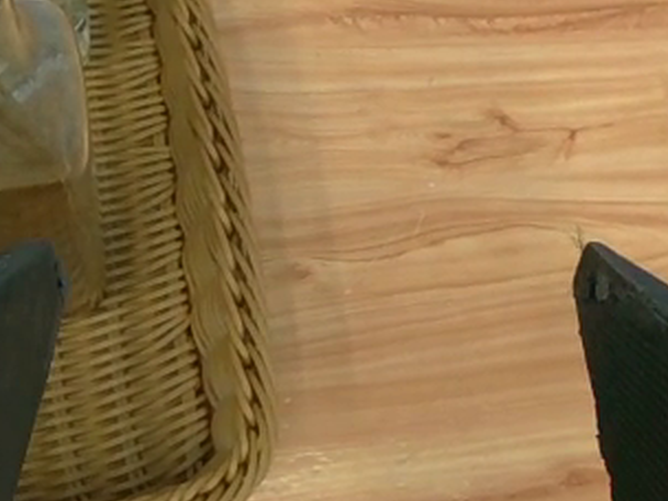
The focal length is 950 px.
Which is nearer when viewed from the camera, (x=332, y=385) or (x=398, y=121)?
(x=332, y=385)

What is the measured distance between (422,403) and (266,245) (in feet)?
0.338

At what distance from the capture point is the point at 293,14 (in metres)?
0.490

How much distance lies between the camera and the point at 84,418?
1.322 ft

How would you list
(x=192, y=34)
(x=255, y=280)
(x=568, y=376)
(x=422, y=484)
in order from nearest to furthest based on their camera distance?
1. (x=255, y=280)
2. (x=192, y=34)
3. (x=422, y=484)
4. (x=568, y=376)

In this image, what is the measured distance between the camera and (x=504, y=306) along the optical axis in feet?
1.536

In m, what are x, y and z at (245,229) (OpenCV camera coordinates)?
(-0.036, -0.009, 0.384)

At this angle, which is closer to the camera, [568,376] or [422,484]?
[422,484]

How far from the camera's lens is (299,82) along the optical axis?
478 millimetres

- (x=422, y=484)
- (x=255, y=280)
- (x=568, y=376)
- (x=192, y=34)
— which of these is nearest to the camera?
(x=255, y=280)

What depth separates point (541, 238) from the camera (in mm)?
483

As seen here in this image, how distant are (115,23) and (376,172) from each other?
149 mm

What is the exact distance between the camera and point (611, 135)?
0.511 metres

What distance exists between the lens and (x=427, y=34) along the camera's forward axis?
1.654 ft

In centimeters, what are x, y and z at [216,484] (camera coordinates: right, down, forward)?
(-4.2, 8.4, 35.4)

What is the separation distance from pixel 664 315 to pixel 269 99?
379 mm

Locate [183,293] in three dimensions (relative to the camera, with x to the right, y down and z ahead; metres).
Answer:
(-0.066, 0.018, 0.424)

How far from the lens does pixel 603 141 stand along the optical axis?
509 mm

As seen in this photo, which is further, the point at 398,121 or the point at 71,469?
the point at 398,121

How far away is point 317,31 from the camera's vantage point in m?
0.489

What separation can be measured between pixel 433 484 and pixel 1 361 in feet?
1.091

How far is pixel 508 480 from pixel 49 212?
0.869 feet

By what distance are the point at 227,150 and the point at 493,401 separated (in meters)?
0.174
